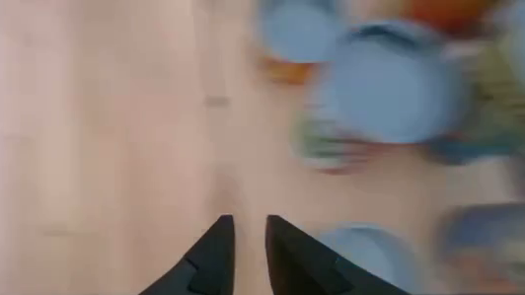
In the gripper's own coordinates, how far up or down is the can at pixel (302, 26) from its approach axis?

76 millimetres up

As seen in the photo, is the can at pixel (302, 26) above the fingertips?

yes

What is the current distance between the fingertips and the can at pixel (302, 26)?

173 millimetres

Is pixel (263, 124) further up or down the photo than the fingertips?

up

